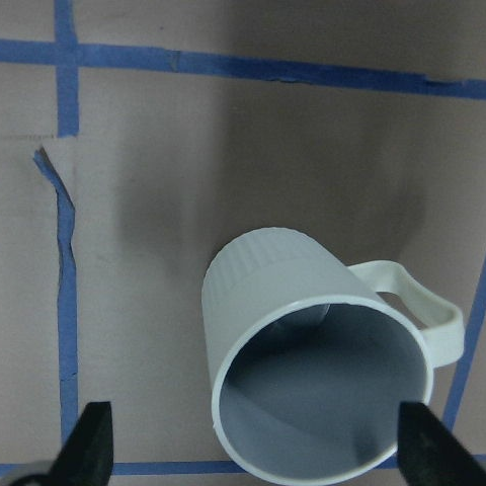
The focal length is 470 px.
The remaining forward travel before the fingers are even with the cup at (315, 361) is three inches.
